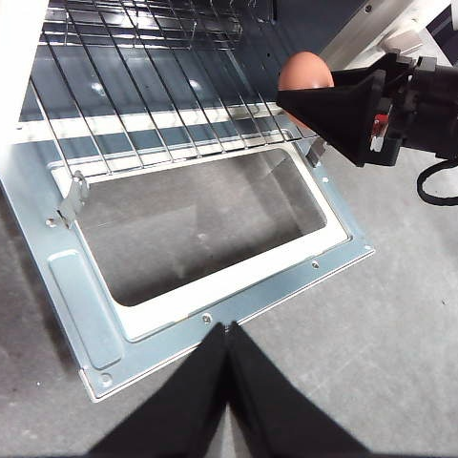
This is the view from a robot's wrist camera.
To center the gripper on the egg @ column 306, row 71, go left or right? For the egg @ column 306, row 71, it's right.
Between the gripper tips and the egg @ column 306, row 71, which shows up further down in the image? The gripper tips are further down in the image.
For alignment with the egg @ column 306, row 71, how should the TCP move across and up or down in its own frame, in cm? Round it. Move 6 centimeters to the right and 7 centimeters up.
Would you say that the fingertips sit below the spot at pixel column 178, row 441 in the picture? No.
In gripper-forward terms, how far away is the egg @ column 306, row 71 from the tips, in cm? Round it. About 25 centimeters.
